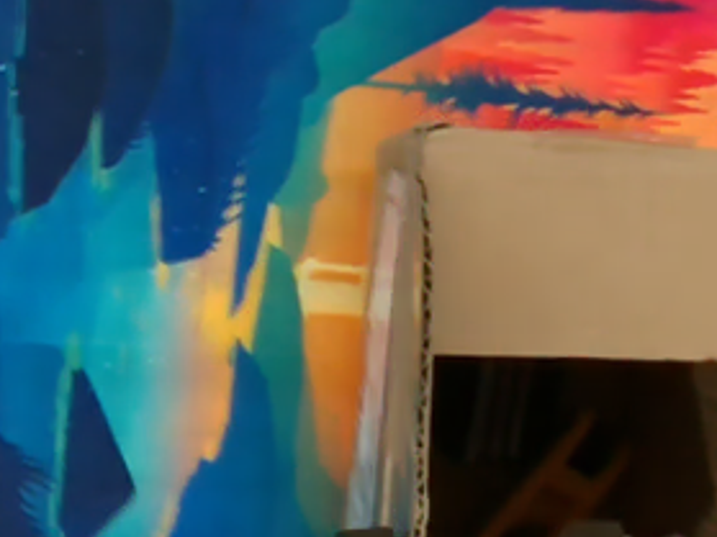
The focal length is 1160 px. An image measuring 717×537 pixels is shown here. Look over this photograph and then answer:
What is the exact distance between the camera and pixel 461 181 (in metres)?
0.28

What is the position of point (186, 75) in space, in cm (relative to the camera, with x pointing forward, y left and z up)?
(44.0, 6.3, 7.2)

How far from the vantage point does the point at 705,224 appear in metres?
0.29

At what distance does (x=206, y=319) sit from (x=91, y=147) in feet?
0.25

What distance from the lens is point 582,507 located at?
42.6cm

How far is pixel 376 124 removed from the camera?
44.1 centimetres

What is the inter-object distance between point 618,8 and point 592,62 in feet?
0.07

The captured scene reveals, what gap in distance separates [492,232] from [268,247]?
0.17 m

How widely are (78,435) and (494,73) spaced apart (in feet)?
0.69

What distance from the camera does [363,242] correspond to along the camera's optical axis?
0.45 m

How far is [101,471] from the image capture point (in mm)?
455

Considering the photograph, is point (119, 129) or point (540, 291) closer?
point (540, 291)

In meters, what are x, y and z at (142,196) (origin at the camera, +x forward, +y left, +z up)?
(0.445, 0.080, 0.027)

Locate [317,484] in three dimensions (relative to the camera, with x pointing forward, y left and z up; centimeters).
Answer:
(45.6, 1.6, -8.4)

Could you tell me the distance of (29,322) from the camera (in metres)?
0.45

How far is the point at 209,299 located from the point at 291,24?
0.11 m

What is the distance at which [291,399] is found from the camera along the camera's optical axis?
1.483ft

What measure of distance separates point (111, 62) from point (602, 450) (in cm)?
23.2

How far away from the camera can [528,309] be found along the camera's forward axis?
28.9 centimetres

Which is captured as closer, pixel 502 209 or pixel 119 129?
pixel 502 209

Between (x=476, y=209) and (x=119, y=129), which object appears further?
(x=119, y=129)
